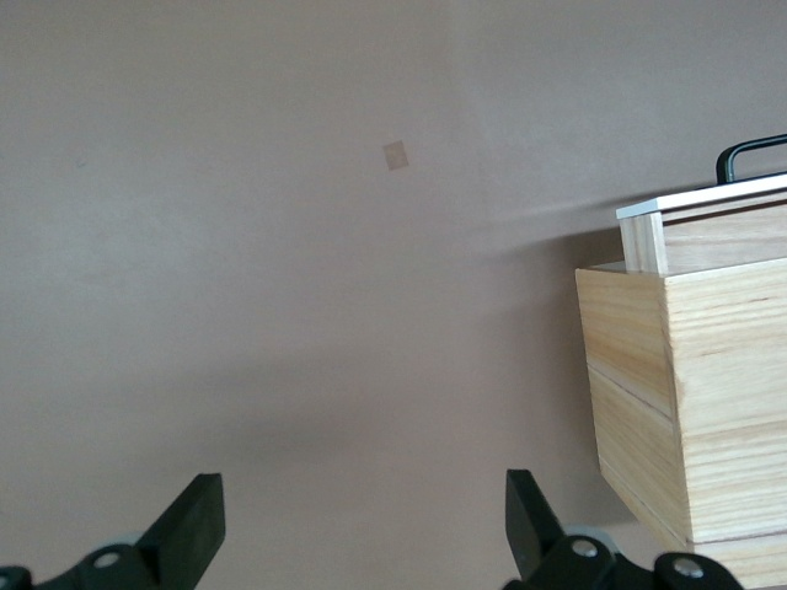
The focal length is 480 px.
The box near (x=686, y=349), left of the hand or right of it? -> Right, I think.
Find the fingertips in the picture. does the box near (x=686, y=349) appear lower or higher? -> The box near (x=686, y=349) is higher in the picture.
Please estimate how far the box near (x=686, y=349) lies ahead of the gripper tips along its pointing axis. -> Around 7.7 inches to go.
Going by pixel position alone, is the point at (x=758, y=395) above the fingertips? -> Yes.
